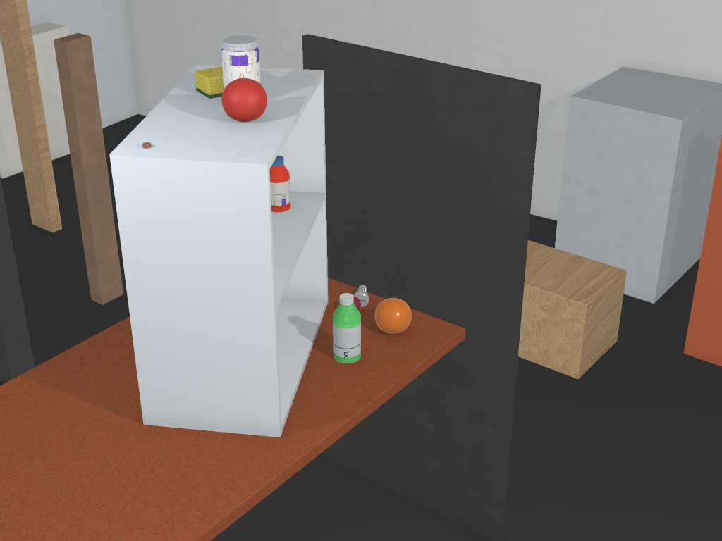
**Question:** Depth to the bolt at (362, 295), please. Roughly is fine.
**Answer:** Roughly 2.4 m

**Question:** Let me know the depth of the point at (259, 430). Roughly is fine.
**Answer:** Roughly 2.0 m

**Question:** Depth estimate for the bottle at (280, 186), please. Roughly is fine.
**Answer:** Roughly 2.2 m

